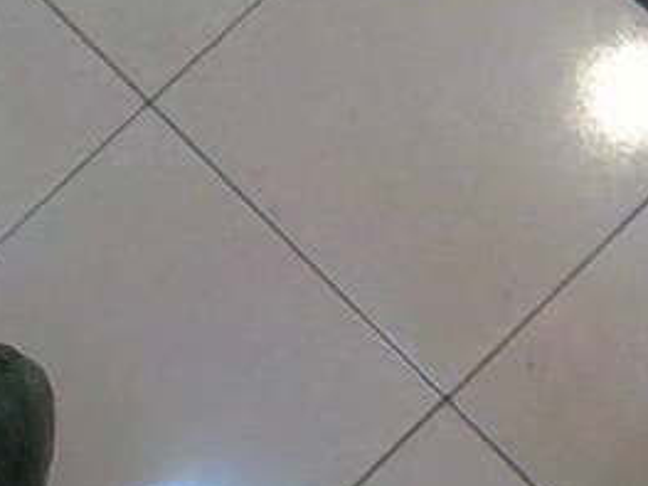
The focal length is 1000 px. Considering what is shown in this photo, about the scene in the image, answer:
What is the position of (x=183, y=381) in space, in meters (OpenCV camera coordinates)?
(-0.096, 0.094, 0.658)

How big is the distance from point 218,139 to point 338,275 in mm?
129

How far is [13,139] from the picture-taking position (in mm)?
710

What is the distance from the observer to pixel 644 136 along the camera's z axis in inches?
26.48

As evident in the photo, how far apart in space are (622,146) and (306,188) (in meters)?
0.21

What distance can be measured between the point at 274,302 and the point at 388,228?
0.09 metres

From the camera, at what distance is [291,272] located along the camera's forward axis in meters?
0.67

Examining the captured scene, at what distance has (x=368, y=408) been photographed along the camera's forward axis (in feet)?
2.12

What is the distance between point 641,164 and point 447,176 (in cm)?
12.9

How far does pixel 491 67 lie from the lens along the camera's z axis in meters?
0.69

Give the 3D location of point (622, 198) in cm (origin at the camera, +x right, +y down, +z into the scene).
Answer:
(19.7, -2.8, 66.3)

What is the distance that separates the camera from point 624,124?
676mm

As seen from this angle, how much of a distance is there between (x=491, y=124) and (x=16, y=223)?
33.7 centimetres

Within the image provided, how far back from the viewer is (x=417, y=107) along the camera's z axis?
2.265 ft

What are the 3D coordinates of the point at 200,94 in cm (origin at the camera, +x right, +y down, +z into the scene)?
(-8.8, -10.3, 70.6)

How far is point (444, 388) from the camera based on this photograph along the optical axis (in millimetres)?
642

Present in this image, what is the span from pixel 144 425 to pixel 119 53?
268mm

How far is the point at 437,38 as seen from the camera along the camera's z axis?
2.299 feet

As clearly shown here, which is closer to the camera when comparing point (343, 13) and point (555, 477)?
point (555, 477)
